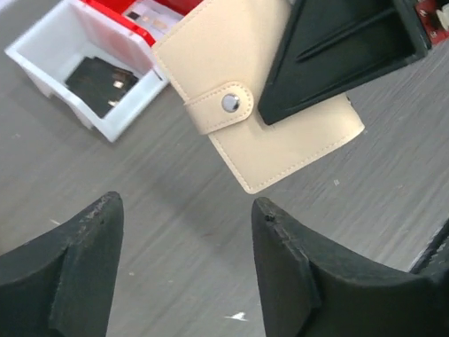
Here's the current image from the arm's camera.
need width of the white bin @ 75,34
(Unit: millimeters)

121 millimeters, roughly.

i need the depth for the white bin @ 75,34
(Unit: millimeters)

About 554 millimeters from the camera.

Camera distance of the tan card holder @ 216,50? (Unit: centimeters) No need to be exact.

20 centimeters or so.

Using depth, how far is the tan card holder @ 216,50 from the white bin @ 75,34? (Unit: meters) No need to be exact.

Around 0.41 meters, point to point.

